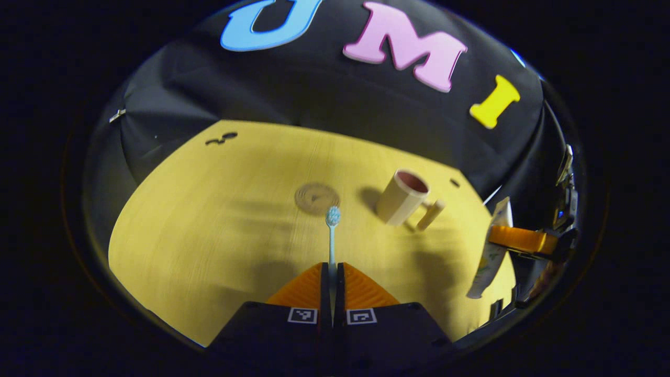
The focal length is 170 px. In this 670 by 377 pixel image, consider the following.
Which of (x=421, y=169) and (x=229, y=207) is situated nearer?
(x=229, y=207)

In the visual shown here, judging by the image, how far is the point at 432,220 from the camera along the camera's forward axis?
0.269 meters

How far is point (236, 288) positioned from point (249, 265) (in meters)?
0.049

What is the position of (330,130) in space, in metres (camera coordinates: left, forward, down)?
(0.014, 0.549, -0.242)

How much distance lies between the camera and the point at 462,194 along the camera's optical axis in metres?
0.500

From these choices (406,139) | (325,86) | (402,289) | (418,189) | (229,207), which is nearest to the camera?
(402,289)

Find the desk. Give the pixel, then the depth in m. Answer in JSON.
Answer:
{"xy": [209, 220], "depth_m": 0.234}

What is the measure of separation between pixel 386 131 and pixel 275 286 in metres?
0.576

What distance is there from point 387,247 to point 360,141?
0.463 m

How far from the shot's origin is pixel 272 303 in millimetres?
73

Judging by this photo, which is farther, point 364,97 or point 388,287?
point 364,97

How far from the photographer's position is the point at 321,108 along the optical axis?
0.471 m

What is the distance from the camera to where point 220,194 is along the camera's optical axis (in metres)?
0.282

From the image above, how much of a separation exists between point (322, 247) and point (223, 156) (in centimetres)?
36.4

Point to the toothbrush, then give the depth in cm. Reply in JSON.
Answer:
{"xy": [332, 223], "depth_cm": 16.7}

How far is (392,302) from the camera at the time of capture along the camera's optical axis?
2.92 inches

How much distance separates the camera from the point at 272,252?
23.1 cm

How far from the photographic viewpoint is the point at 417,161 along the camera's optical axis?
59.6 cm

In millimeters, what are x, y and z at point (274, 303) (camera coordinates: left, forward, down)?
(35, 73, 75)
